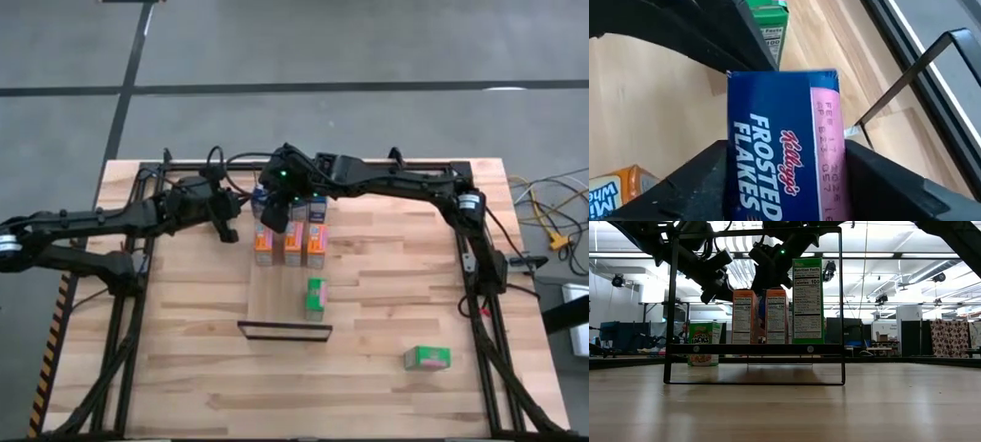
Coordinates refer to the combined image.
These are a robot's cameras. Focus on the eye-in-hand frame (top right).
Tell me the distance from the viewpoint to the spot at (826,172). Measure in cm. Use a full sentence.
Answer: The camera sees the spot at (826,172) at a depth of 9.3 cm.
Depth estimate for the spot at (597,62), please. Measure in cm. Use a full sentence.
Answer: The spot at (597,62) sits 31.9 cm from the camera.
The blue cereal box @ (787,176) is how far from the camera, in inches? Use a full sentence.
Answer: Seen from the camera, the blue cereal box @ (787,176) lies at a depth of 3.6 in.
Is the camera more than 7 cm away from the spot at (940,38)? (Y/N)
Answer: Y
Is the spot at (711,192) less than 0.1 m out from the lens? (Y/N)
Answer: Y
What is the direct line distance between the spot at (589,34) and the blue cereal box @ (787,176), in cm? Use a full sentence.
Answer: The vector from the spot at (589,34) to the blue cereal box @ (787,176) has a length of 8.8 cm.
